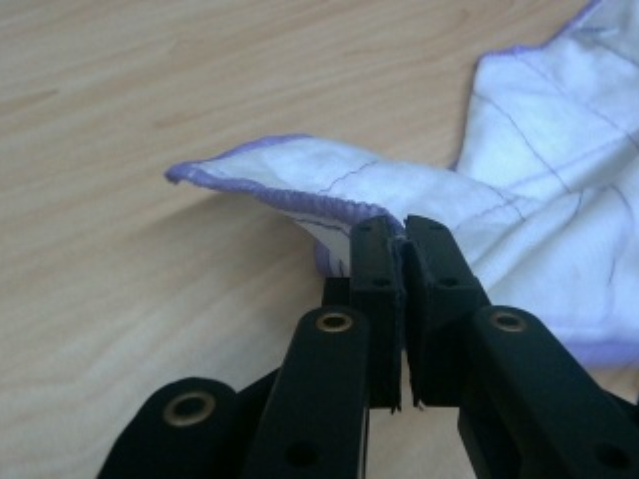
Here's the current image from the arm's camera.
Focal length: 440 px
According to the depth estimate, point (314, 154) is 196 mm from the camera.
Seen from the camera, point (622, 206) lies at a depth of 172 mm.
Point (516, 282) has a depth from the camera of 162 mm.
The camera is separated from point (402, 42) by 267 mm.
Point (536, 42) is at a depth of 266 mm.
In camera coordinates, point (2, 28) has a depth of 279 mm.
